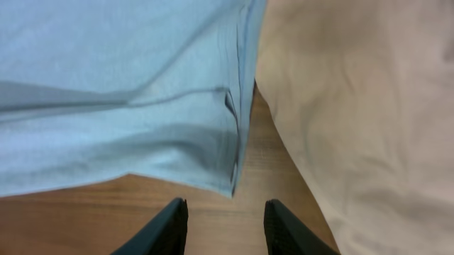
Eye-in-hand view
To get to the blue fabric seen at (126,71), must the tan cloth seen at (355,66) move right or left in the picture?
left

Would 200mm of travel straight ahead put the fingertips short of the blue fabric seen at (126,71)? True or false?
False.

Would the fingertips end up beyond the tan cloth seen at (355,66) if the gripper moved forward exactly 270mm? True or false?
True.

